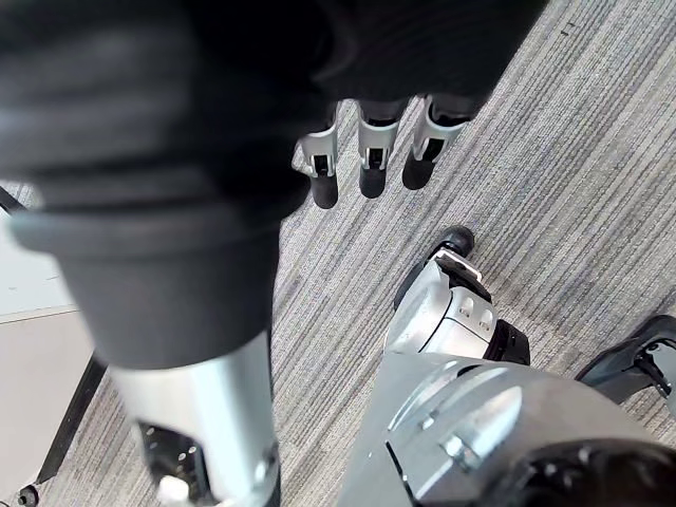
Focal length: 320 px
From where this photo was taken, how far away is pixel (548, 439)? Report lengths in inches. Digits only.
3.5

From where this photo was taken, how far away is pixel (426, 447)? Report lengths in inches. Digits only.
4.8

From where this photo was taken, how far away is pixel (431, 92)? Report lengths in inches. Digits only.
2.9

From where this photo was taken, how far away is pixel (388, 226)? Report lengths in inches. Digits only.
23.3

From where this photo was taken, how far away is pixel (615, 314)? Report lengths in inches. Digits only.
21.3

From where this photo was taken, how far away is pixel (626, 356)? Report lengths in inches. Digits only.
19.8

Please report the distance between the lens and pixel (256, 406). Report lengths in inches. Digits only.
3.2

Pixel (388, 226) and pixel (256, 406): distance? Report lengths in inches. Digits only.
21.2

